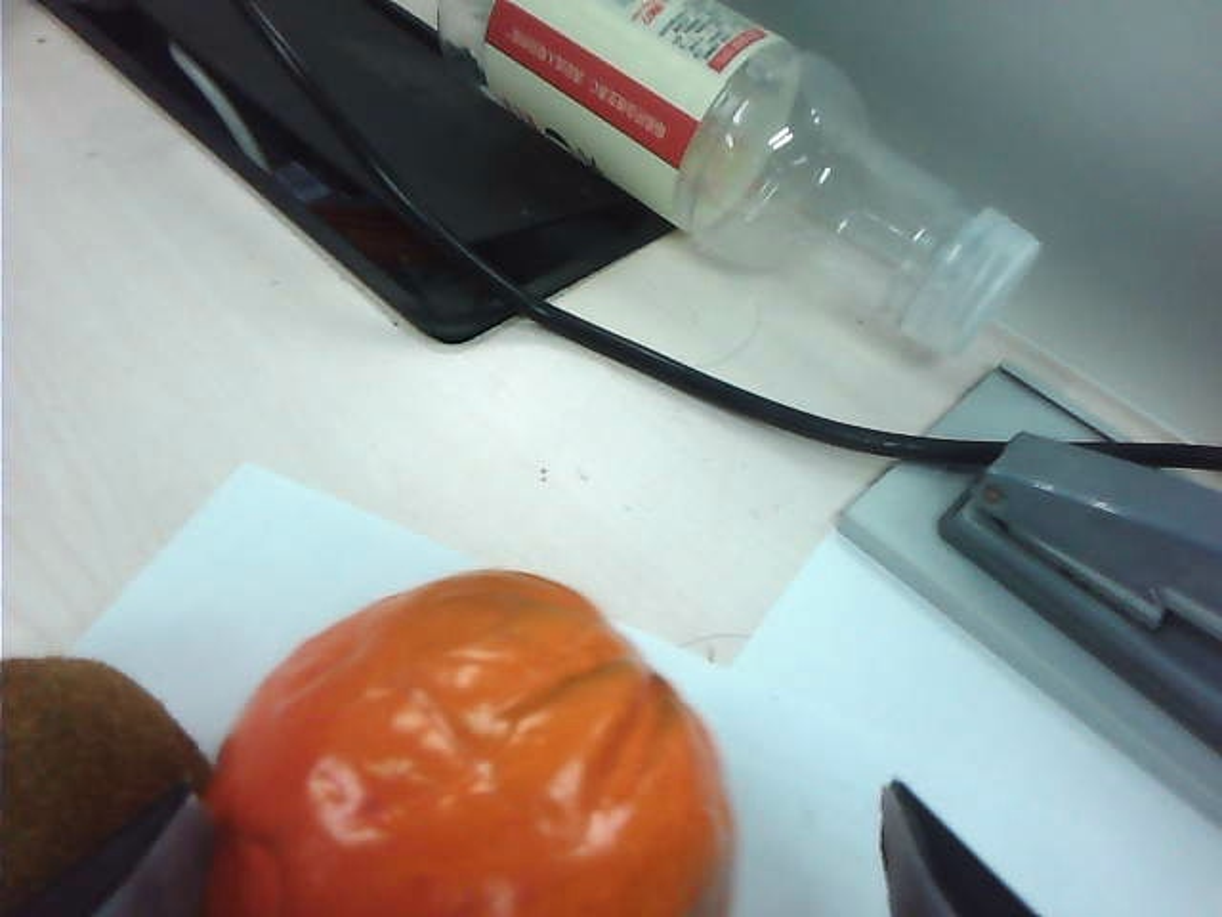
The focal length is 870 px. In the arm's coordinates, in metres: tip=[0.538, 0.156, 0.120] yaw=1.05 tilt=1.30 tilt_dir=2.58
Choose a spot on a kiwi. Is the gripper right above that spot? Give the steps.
Kiwi: pixel (75, 763)
Going straight down, the gripper lands at: (541, 793)
Gap right in the image ~ -0.063 m
Gap up in the image ~ 0.011 m
Image right, in the arm's axes = (cos(yaw), sin(yaw)) = (cos(1.05), sin(1.05)) = (0.498, 0.867)
Image up, in the arm's axes = (-sin(yaw), cos(yaw)) = (-0.867, 0.498)
Move = gap right * image right + gap up * image up = -0.063 * (0.498, 0.867) + 0.011 * (-0.867, 0.498) = (-0.041, -0.049) m
Target = tip + move = (0.538, 0.156) + (-0.041, -0.049) = (0.497, 0.107) m
Length of the move = sqrt((-0.041)**2 + (-0.049)**2) = 0.064 m
Lined up (within 0.02 m)? 0.064 >= 0.02, so no
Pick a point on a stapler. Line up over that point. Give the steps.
Stapler: pixel (1108, 554)
Going straight down, the gripper lands at: (541, 793)
Gap right in the image ~ 0.127 m
Gap up in the image ~ 0.083 m
Image right, in the arm's axes = (cos(yaw), sin(yaw)) = (cos(1.05), sin(1.05)) = (0.498, 0.867)
Image up, in the arm's axes = (-sin(yaw), cos(yaw)) = (-0.867, 0.498)
Move = gap right * image right + gap up * image up = 0.127 * (0.498, 0.867) + 0.083 * (-0.867, 0.498) = (-0.009, 0.151) m
Target = tip + move = (0.538, 0.156) + (-0.009, 0.151) = (0.529, 0.307) m
Length of the move = sqrt((-0.009)**2 + 0.151**2) = 0.151 m
Lined up before the move (within 0.02 m)? 0.151 >= 0.02, so no
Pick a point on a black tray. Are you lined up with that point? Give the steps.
Black tray: pixel (415, 186)
Going straight down, the gripper lands at: (541, 793)
Gap right in the image ~ -0.052 m
Gap up in the image ~ 0.209 m
Image right, in the arm's axes = (cos(yaw), sin(yaw)) = (cos(1.05), sin(1.05)) = (0.498, 0.867)
Image up, in the arm's axes = (-sin(yaw), cos(yaw)) = (-0.867, 0.498)
Move = gap right * image right + gap up * image up = -0.052 * (0.498, 0.867) + 0.209 * (-0.867, 0.498) = (-0.207, 0.059) m
Target = tip + move = (0.538, 0.156) + (-0.207, 0.059) = (0.331, 0.215) m
Length of the move = sqrt((-0.207)**2 + 0.059**2) = 0.215 m
Lined up (within 0.02 m)? 0.215 >= 0.02, so no
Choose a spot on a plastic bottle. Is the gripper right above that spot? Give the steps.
Plastic bottle: pixel (736, 113)
Going straight down, the gripper lands at: (541, 793)
Gap right in the image ~ 0.041 m
Gap up in the image ~ 0.207 m
Image right, in the arm's axes = (cos(yaw), sin(yaw)) = (cos(1.05), sin(1.05)) = (0.498, 0.867)
Image up, in the arm's axes = (-sin(yaw), cos(yaw)) = (-0.867, 0.498)
Move = gap right * image right + gap up * image up = 0.041 * (0.498, 0.867) + 0.207 * (-0.867, 0.498) = (-0.159, 0.139) m
Target = tip + move = (0.538, 0.156) + (-0.159, 0.139) = (0.379, 0.295) m
Length of the move = sqrt((-0.159)**2 + 0.139**2) = 0.211 m
Lined up (within 0.02 m)? 0.211 >= 0.02, so no
